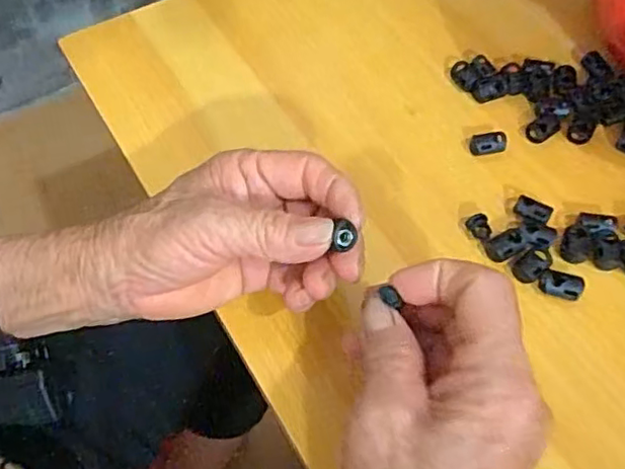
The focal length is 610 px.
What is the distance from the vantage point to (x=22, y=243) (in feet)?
0.940

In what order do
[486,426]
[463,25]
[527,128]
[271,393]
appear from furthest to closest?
[463,25]
[527,128]
[271,393]
[486,426]

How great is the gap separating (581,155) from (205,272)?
23.7 centimetres

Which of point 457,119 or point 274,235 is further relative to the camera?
point 457,119

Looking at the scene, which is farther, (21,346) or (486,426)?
(21,346)

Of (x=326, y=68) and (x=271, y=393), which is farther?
(x=326, y=68)

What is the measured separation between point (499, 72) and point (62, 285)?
0.292 meters

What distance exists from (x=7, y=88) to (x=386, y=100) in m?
0.862

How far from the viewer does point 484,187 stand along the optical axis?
14.06 inches

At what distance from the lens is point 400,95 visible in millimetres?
395

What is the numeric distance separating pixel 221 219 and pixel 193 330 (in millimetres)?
228

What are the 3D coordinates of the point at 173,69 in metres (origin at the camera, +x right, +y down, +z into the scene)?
(-0.092, -0.110, 0.404)

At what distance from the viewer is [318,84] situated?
398 millimetres

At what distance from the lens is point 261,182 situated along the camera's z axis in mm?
289

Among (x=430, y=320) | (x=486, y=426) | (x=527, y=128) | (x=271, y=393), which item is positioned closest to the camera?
(x=486, y=426)

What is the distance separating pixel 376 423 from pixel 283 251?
89 mm

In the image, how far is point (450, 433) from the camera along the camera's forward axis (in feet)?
0.654

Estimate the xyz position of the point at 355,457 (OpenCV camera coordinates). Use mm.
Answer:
(14, 76, 207)

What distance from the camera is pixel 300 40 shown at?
417 mm

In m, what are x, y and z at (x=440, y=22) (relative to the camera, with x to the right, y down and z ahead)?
(0.091, -0.150, 0.436)

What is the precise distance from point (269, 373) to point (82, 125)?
919 millimetres

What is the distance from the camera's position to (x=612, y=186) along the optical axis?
1.161ft

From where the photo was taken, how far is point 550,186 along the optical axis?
35.6 centimetres
